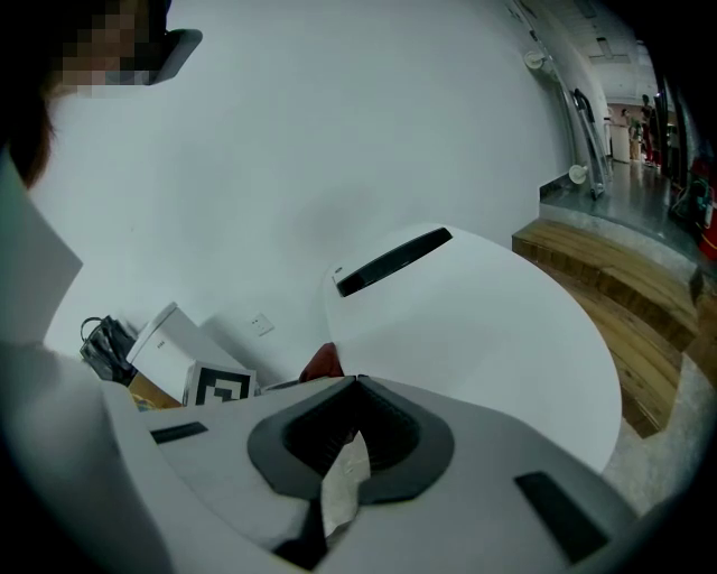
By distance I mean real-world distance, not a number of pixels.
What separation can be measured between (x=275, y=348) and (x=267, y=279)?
309 millimetres

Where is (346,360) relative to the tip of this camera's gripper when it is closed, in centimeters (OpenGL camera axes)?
(-1.2, -5.9, -15.4)

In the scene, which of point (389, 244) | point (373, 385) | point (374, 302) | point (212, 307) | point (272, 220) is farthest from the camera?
point (212, 307)

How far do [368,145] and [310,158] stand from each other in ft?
0.586

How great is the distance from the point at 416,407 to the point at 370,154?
60.1 centimetres

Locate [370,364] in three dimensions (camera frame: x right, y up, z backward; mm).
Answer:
(17, -111, -242)

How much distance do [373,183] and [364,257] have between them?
10.58 inches

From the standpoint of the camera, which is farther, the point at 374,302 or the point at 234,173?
the point at 234,173

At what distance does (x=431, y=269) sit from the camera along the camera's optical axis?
322 millimetres

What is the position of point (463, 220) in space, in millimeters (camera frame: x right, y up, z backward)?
(437, 295, -614)

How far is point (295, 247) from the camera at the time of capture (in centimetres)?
51.0

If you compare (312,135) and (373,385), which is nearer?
(373,385)

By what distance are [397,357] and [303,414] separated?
194 millimetres

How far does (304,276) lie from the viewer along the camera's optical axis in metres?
0.559

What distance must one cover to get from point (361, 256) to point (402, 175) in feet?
1.084

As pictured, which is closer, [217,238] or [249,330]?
[217,238]

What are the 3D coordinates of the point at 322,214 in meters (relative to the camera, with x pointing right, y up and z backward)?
(-0.112, 0.233, -0.487)

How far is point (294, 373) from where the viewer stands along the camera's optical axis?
2.449 ft

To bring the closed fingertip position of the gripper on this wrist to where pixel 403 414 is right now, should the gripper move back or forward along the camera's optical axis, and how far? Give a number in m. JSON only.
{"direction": "back", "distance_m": 0.043}

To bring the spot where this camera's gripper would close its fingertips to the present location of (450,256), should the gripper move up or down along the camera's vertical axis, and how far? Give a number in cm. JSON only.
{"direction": "up", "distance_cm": 12.6}

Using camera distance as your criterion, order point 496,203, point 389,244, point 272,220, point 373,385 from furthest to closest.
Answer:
point 496,203, point 272,220, point 389,244, point 373,385

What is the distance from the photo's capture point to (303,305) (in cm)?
60.4

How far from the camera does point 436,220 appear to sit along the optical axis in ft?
1.923

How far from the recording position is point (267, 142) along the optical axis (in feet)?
1.161

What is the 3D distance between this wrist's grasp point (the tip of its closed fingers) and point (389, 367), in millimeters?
144

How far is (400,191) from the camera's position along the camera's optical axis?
1.673ft

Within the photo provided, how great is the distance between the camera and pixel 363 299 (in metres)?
0.334
